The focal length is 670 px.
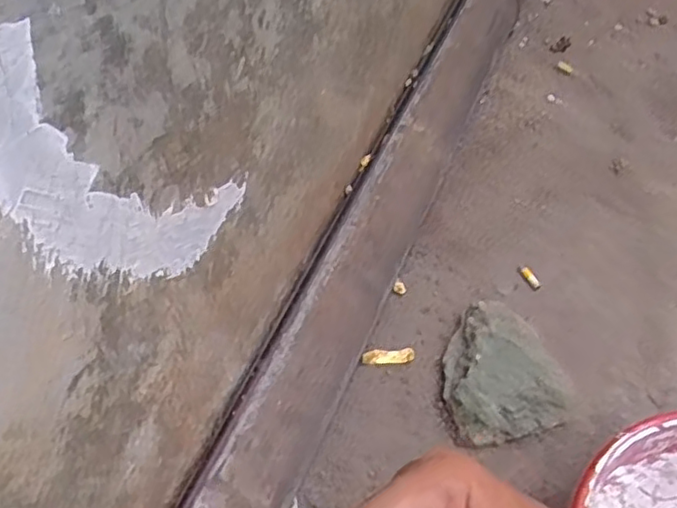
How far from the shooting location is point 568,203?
80.4 centimetres

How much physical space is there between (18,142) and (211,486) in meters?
0.377

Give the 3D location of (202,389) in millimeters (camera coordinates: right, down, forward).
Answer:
(-106, 106, 519)

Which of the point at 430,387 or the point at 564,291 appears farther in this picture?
the point at 564,291

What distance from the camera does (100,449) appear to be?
0.385 meters

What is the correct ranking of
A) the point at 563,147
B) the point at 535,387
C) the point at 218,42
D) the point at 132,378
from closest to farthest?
the point at 218,42
the point at 132,378
the point at 535,387
the point at 563,147

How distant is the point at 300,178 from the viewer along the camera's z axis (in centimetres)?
55.2

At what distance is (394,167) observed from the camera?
723mm

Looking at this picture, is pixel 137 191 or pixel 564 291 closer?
pixel 137 191

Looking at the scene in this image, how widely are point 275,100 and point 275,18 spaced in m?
0.061

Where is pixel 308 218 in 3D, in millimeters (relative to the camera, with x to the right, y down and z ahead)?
(-28, -34, 632)

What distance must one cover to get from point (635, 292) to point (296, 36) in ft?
1.657

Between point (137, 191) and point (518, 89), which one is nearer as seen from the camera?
point (137, 191)

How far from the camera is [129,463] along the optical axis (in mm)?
431

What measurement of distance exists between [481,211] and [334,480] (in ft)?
1.196

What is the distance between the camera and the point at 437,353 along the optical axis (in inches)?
26.86

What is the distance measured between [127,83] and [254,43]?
0.120 m

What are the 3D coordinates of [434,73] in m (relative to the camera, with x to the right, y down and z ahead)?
(0.115, -0.217, 0.803)

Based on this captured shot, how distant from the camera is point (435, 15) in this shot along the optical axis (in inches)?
33.62

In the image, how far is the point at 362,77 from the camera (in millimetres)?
629

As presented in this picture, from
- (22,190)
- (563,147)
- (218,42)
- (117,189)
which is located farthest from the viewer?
(563,147)

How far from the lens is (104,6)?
258 mm

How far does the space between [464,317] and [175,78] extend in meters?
0.447
